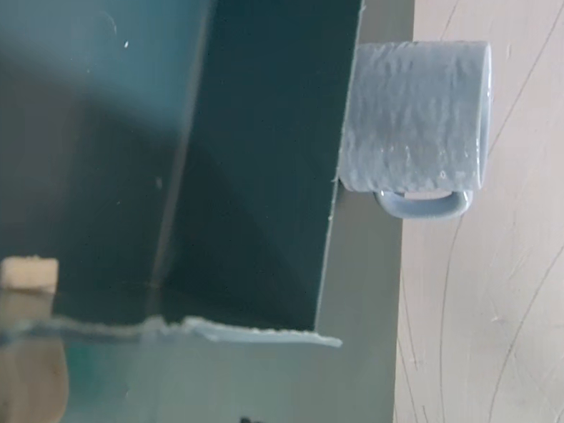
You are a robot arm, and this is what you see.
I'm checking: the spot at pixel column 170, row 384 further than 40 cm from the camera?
Nope.
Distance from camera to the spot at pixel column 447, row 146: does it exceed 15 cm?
Yep.
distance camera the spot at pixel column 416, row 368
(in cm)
Approx. 67.1 cm.
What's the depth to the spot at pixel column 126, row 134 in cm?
Approx. 14.9 cm.
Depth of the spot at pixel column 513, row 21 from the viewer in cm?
Approx. 63.5 cm.
